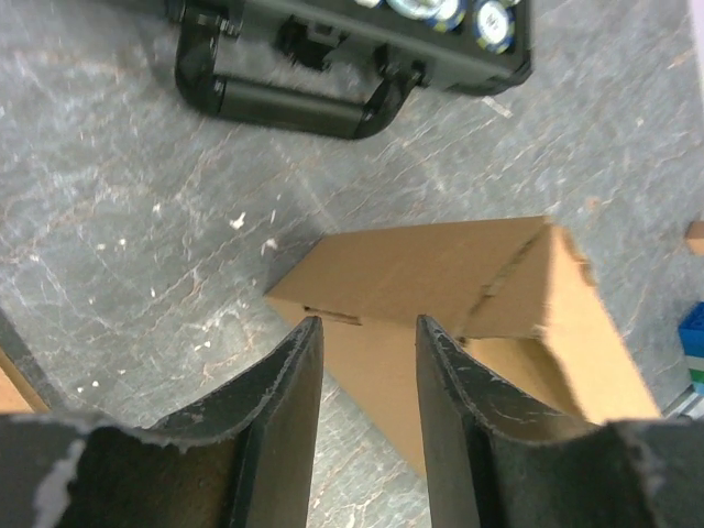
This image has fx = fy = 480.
| sensor-to-point <184, 66> distance | 24.9 centimeters |
| distance camera to point <10, 103> | 24.0 centimeters |
| point <633, 36> range from camera | 49.0 centimeters |
| measured depth of point <254, 76> | 29.6 centimeters |
| farther target (point <84, 254>, point <332, 179>) | Point <332, 179> |
| camera range to point <700, 391> | 55.7 centimeters |
| line length point <184, 66> to point <700, 391> | 65.2 centimeters |
